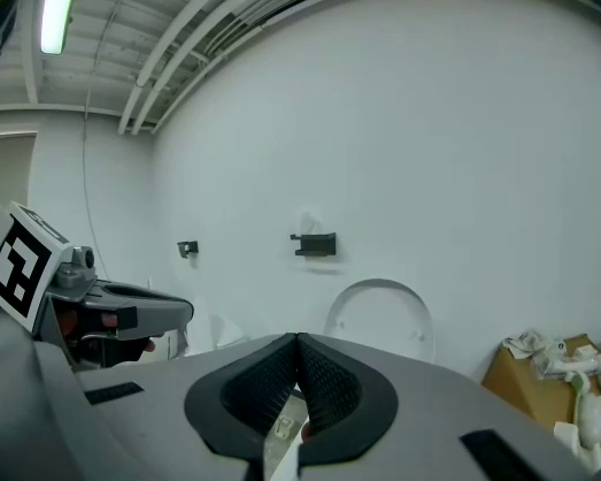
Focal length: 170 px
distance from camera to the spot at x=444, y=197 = 0.48 meters.
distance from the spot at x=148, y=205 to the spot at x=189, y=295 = 1.23 meters.
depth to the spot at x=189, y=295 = 1.46 meters.
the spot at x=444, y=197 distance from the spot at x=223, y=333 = 1.11 meters.
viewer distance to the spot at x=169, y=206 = 1.45 meters.
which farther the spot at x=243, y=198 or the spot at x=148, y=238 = The spot at x=148, y=238.
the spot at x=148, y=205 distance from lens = 1.69 meters.
